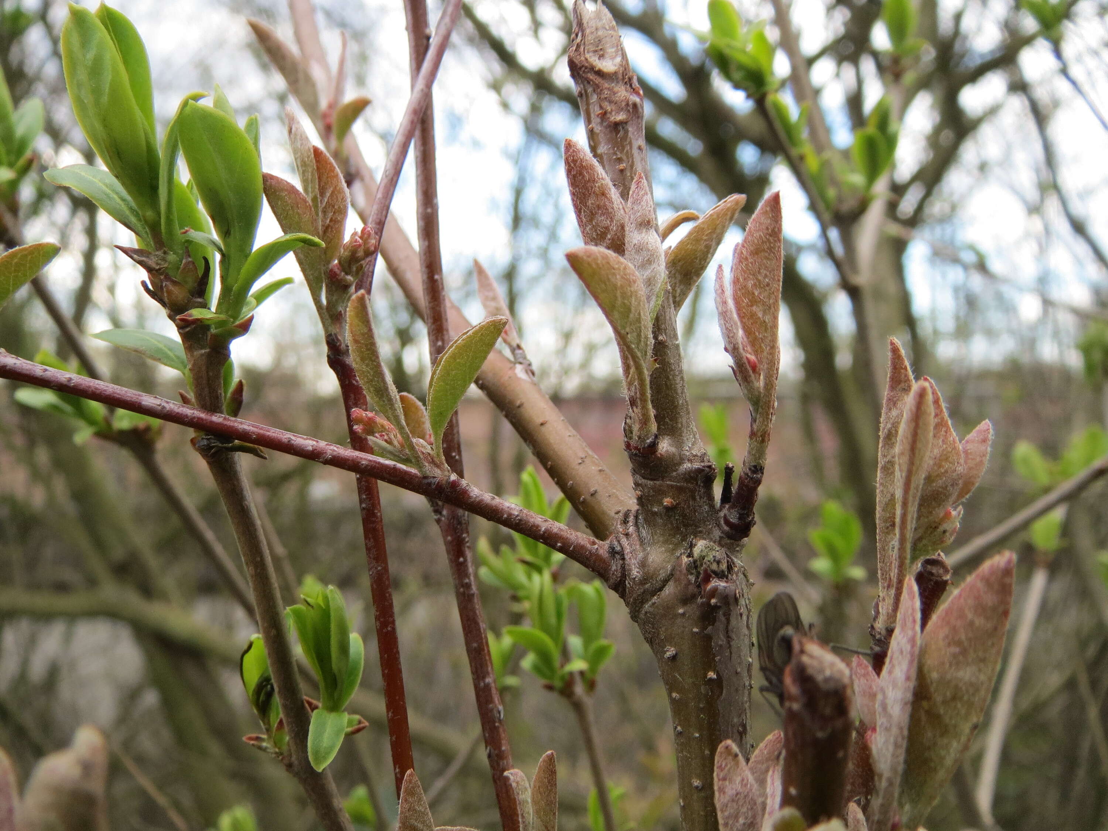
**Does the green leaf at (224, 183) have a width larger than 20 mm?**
no

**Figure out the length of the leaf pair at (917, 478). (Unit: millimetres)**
I make the leaf pair at (917, 478) about 32 mm.

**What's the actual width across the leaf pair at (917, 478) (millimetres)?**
My estimate is 13 mm.

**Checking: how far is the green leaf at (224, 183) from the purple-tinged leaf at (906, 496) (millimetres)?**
94 mm or so.

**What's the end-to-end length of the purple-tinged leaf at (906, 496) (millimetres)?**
I'd guess 29 mm.

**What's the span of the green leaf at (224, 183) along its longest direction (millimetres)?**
26 mm or so.

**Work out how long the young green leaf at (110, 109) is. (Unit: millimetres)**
Roughly 30 mm at its longest.

